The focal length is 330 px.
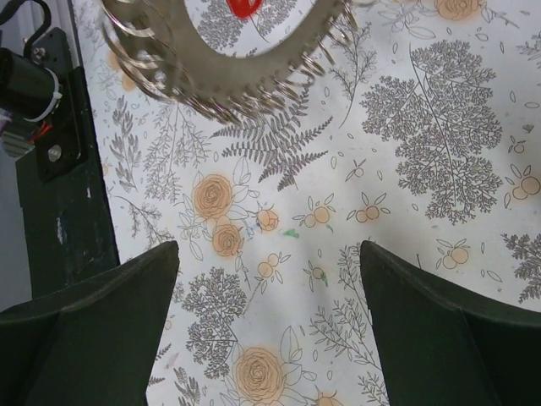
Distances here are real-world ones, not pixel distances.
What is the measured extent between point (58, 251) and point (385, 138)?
343 mm

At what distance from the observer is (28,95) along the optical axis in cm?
35.3

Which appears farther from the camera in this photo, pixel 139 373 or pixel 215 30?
pixel 215 30

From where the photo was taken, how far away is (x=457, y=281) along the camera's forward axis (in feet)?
0.684

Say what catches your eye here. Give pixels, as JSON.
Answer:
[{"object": "keyring", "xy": [228, 80]}]

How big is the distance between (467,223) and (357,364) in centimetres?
11.8

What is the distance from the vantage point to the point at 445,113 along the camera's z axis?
0.229 m

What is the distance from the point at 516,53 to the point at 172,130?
278 millimetres

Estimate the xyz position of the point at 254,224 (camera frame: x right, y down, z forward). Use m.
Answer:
(-0.014, 0.014, 0.269)

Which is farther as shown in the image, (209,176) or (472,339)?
(209,176)

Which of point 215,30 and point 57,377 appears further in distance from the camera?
point 215,30

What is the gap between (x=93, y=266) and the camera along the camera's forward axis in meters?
0.330

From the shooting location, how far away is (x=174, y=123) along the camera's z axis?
12.59 inches

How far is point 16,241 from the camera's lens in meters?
0.382

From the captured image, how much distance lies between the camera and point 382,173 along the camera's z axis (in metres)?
0.238

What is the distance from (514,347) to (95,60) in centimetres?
45.4

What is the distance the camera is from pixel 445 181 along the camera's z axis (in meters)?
0.221

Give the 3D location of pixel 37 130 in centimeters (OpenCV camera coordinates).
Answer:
(-27.8, -9.1, 39.2)
